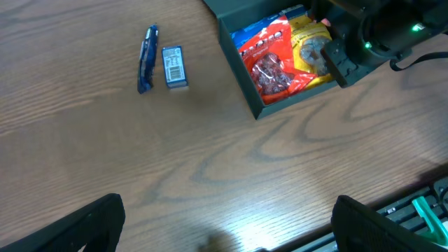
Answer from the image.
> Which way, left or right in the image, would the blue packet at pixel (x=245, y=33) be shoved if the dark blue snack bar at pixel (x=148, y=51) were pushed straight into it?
Right
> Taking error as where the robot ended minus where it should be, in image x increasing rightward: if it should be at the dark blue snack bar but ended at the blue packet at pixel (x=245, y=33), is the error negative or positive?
Positive
